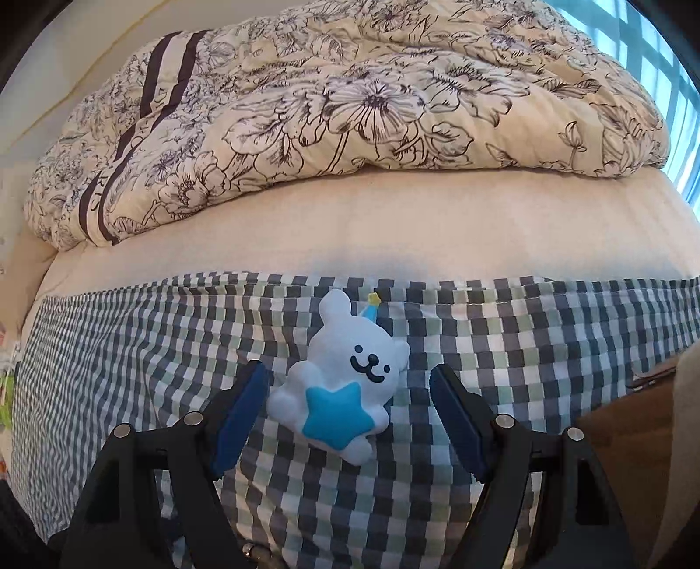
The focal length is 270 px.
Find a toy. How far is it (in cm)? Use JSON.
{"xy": [331, 398], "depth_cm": 9.5}
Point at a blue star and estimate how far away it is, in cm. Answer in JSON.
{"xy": [336, 419], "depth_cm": 9.3}
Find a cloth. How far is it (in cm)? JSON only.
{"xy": [547, 350], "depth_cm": 11.8}
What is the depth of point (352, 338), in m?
0.109
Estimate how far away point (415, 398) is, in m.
0.125
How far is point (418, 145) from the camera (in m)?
0.202
